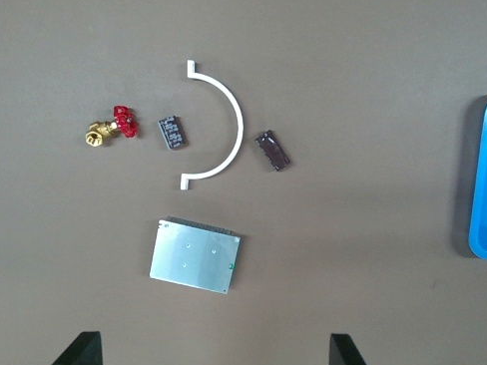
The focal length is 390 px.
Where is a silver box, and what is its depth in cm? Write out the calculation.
Position in the image: (195, 253)
Edges: (154, 246), (234, 263)
Size in pixels = √((234 − 154)² + (263 − 246)²) = 82 px
Physical size ≈ 13.1 cm
Distance from the camera = focal length × physical size / size in pixels = 390 × 13.1 / 82 = 62.3 cm
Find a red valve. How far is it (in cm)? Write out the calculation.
Position in the image: (124, 117)
Edges: (119, 106), (133, 137)
Size in pixels = √((133 − 119)² + (137 − 106)²) = 34 px
Physical size ≈ 5.0 cm
Distance from the camera = focal length × physical size / size in pixels = 390 × 5.0 / 34 = 57.4 cm
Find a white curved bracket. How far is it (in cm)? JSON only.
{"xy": [187, 177], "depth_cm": 61.1}
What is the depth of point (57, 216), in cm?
65.1
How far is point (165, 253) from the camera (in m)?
0.620
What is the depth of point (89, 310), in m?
0.681
